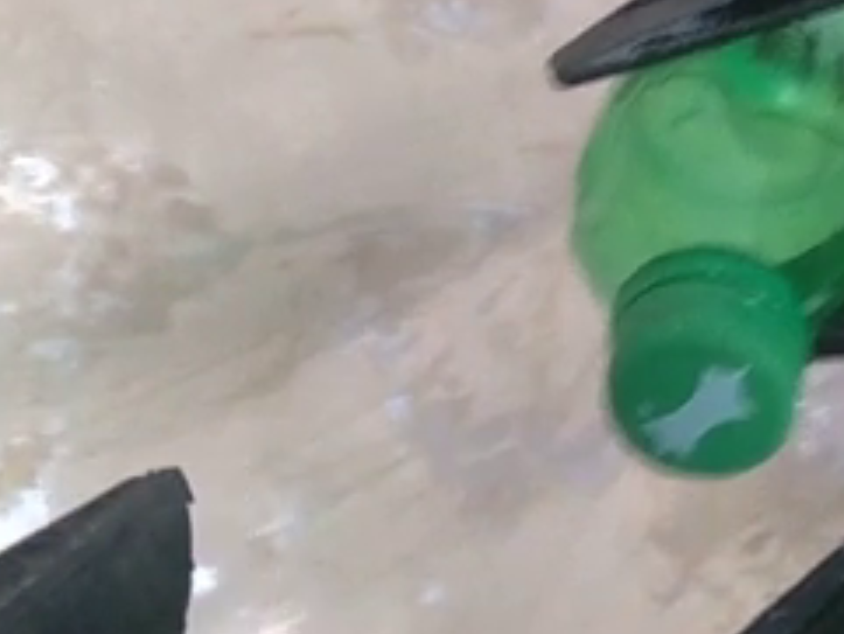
Which of the green cap at pixel x=709, y=331 or the green bottle at pixel x=733, y=183 would be the wrong answer to 'which is smaller in real life?'
Answer: The green bottle
In a y-up frame laid over the photo, is the y component of the offset vector from the green bottle at pixel x=733, y=183 toward the green cap at pixel x=709, y=331 negative or positive?
Answer: Negative
With a close-up lens at one fixed working distance, which of the green cap at pixel x=709, y=331 or the green bottle at pixel x=733, y=183 would take more scanning to image completely?
Answer: The green bottle
